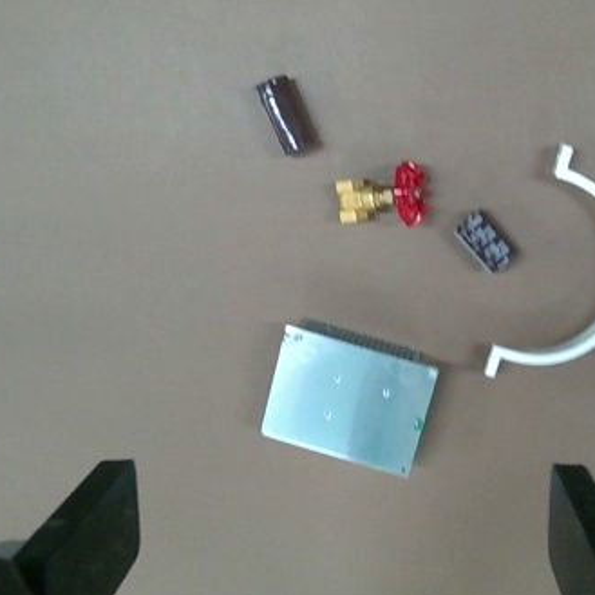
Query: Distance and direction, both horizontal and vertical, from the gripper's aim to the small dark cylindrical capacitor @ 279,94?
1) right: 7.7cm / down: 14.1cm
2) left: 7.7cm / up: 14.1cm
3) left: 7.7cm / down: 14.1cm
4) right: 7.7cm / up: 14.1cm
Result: 2
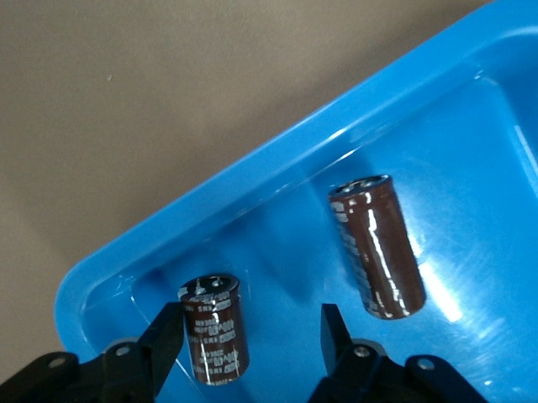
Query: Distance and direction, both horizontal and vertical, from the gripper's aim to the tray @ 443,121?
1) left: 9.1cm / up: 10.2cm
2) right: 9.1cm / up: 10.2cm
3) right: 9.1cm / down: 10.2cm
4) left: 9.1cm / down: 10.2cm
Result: 2
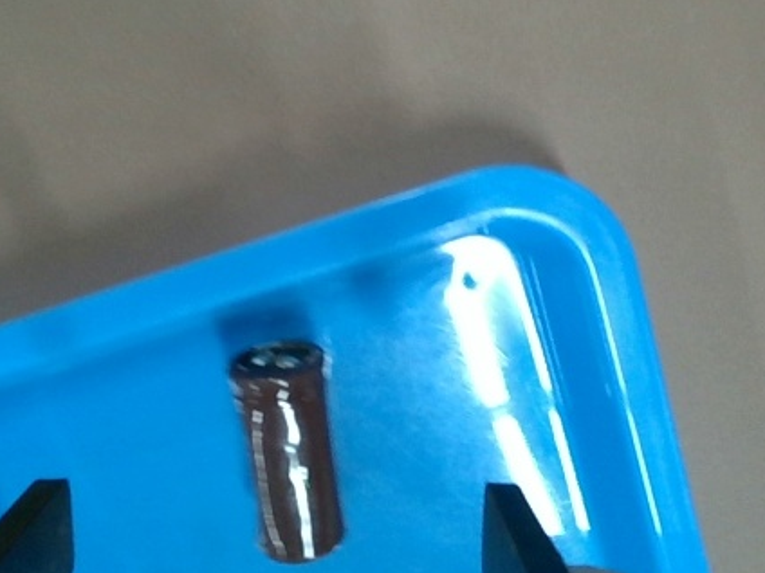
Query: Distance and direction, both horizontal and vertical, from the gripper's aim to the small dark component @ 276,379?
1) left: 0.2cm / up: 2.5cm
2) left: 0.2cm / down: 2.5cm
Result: 1
